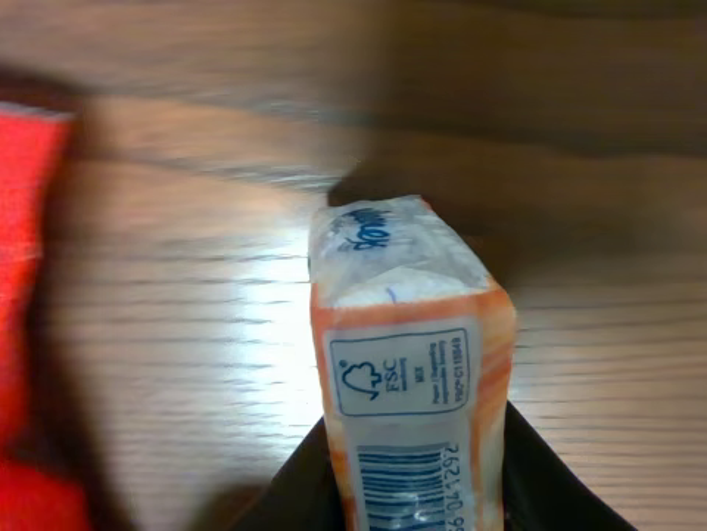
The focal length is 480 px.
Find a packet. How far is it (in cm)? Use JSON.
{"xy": [414, 323], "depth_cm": 6.1}
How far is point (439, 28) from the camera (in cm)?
9.3
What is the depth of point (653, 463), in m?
0.126
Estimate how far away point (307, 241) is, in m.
0.109
